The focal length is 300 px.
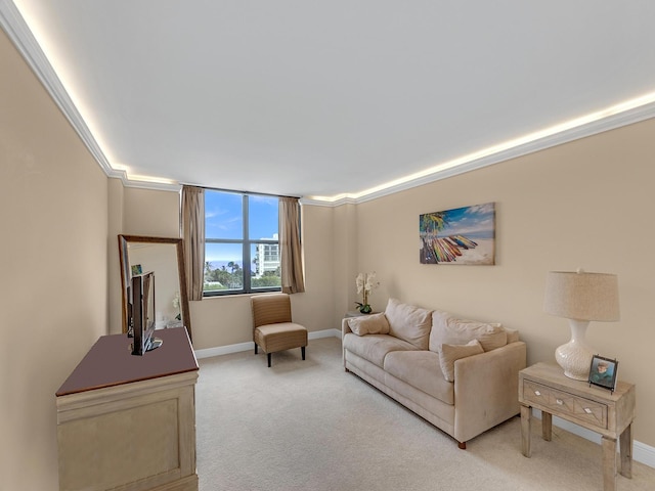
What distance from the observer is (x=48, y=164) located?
1.72 meters

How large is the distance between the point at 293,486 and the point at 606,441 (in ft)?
6.64

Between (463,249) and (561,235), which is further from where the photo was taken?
(463,249)

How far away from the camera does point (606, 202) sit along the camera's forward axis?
7.82ft

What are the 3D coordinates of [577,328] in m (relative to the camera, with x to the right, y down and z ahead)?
(1.83, 0.61, 2.21)

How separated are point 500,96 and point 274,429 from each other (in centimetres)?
320

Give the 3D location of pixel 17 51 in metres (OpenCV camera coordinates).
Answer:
(-1.43, -0.90, 1.40)

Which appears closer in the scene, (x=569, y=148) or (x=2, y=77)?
(x=2, y=77)

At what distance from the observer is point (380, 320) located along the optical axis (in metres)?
3.97

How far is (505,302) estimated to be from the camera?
121 inches

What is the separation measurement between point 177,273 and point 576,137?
4.74 meters

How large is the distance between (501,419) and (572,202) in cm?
198

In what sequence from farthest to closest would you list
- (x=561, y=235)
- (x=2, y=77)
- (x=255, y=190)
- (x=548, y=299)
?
1. (x=255, y=190)
2. (x=561, y=235)
3. (x=548, y=299)
4. (x=2, y=77)

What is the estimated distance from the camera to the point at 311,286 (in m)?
5.45

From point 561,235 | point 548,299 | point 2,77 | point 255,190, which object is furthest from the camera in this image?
point 255,190

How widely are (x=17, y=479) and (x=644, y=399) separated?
3.79 m

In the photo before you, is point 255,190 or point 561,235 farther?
point 255,190

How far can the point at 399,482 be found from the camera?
2043 millimetres

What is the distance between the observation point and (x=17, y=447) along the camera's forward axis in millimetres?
1312

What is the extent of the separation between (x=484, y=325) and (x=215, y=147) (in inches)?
125

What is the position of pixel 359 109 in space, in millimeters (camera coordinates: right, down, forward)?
(244, -1026, 2277)

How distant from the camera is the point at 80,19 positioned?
141cm

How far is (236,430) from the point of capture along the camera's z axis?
2.67m
